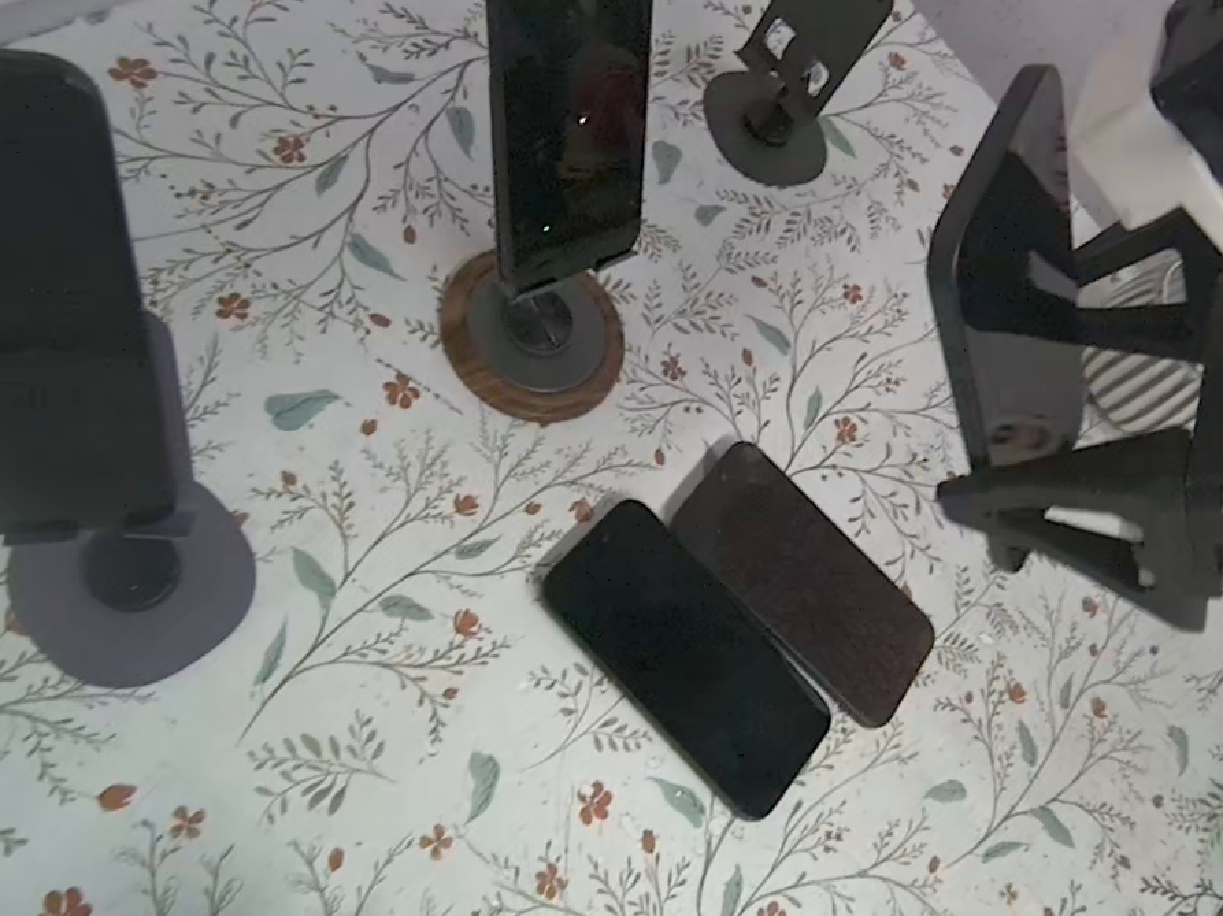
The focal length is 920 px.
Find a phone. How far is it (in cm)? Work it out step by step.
Location: (648, 611)
Edge pixels: (581, 538), (798, 772)
Size in the image = sqrt((798 - 581)^2 + (772 - 538)^2) = 319 px
True size ≈ 14.6 cm
Distance = focal length * true size / size in the image = 920 * 14.6 / 319 = 42.1 cm
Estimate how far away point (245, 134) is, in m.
0.452
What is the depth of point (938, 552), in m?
0.520
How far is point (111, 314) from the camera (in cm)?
27.0
